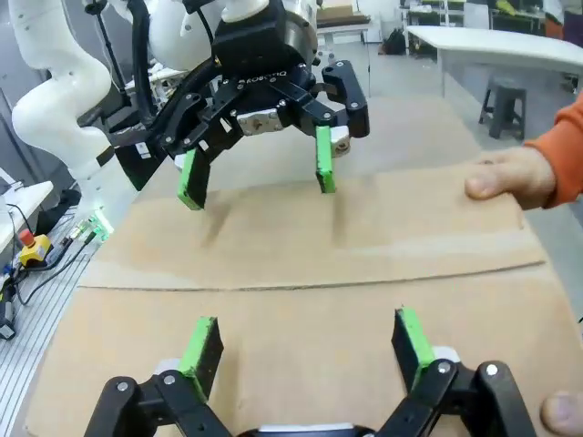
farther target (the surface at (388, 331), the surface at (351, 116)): surface at (351, 116)
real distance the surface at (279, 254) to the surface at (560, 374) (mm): 188
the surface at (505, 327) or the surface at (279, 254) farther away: surface at (279, 254)
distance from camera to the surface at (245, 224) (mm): 250
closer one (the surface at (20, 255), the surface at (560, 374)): surface at (560, 374)
